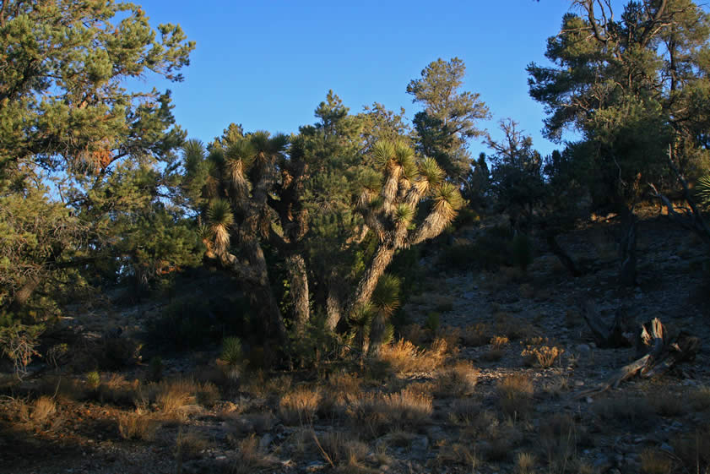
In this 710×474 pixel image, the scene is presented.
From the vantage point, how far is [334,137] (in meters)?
13.2

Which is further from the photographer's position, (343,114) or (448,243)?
(448,243)

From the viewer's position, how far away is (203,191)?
36.4 feet

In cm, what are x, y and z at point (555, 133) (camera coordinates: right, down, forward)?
(917, -472, 2370)

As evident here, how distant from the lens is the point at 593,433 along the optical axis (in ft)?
22.2

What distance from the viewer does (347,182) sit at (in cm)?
1244

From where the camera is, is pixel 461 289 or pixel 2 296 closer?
pixel 2 296

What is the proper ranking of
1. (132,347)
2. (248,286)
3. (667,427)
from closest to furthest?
(667,427) < (248,286) < (132,347)

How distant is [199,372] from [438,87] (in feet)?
107

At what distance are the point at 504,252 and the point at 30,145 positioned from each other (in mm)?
20375

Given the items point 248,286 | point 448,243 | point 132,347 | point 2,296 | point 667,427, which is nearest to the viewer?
point 667,427

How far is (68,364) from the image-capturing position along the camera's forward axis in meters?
12.0

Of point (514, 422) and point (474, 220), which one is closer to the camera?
point (514, 422)

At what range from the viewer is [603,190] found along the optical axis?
17.6 m

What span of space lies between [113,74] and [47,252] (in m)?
3.33

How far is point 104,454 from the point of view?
7238 mm

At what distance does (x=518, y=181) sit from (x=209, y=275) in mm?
14356

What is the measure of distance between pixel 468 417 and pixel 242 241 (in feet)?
20.3

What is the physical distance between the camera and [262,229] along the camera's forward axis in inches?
480

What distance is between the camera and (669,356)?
356 inches

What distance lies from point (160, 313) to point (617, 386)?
16.4m

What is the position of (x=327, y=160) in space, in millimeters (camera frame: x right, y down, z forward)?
(-676, -1864, 12547)

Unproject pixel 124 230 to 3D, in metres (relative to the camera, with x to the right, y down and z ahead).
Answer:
(-3.91, -0.11, 8.77)
